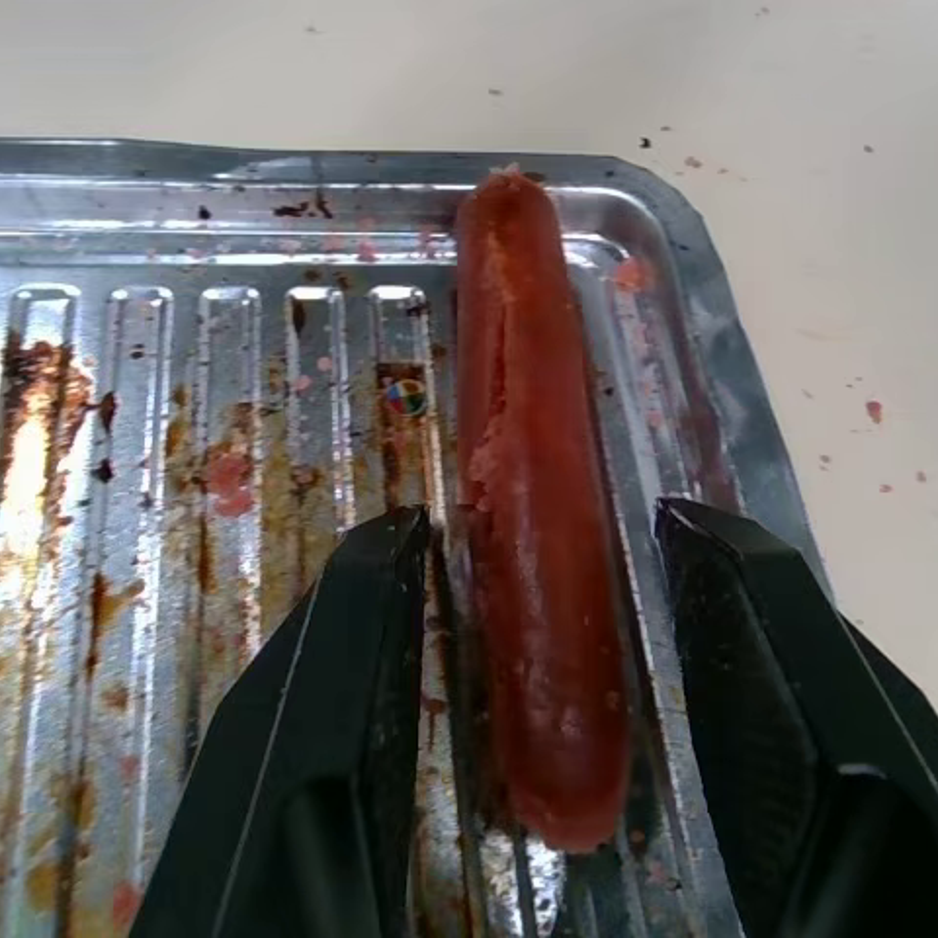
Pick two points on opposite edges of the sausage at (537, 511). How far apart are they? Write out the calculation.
Physical size ≈ 1.8 cm
Opposite edges: (466, 521), (606, 503)
Apparent size = √((606 − 466)² + (521 − 503)²) = 141 px
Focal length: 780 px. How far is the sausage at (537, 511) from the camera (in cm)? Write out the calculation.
Depth = focal length × physical size ÷ apparent size = 780 × 1.8 ÷ 141 = 10.0 cm
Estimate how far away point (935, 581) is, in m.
0.12
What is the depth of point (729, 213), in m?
0.14
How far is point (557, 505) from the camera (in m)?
0.09
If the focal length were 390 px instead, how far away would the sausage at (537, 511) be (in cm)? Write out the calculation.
Depth = focal length × physical size ÷ apparent size = 390 × 1.8 ÷ 141 = 5.0 cm
